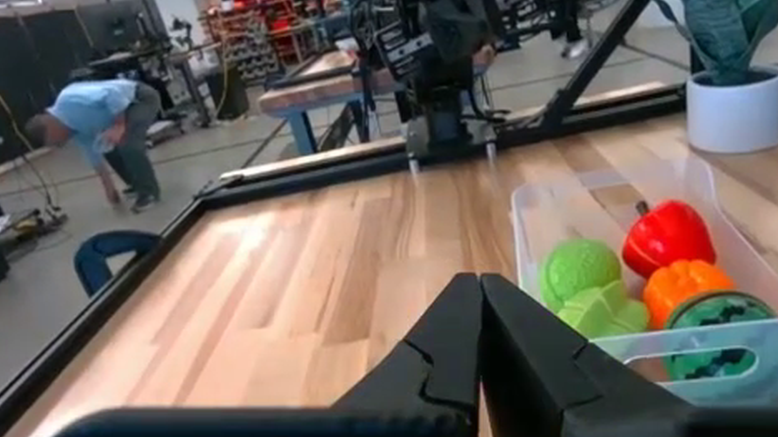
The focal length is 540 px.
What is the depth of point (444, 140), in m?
0.744
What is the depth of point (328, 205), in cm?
69.1
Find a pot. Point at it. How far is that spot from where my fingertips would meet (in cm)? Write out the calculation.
Where the fingertips would meet: at (487, 302), depth ~ 11.0 cm
Pot: at (740, 107), depth ~ 55.2 cm
Forward = object depth - fingertip depth = 55.2 - 11.0 = 44.2 cm
Right of the fingertips ~ 30.2 cm
Down from the fingertips ~ -12.3 cm
Distance = sqrt(forward**2 + right**2 + down**2) = sqrt(44.2**2 + 30.2**2 + (-12.3)**2) = 54.9 cm
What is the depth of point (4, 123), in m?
3.782
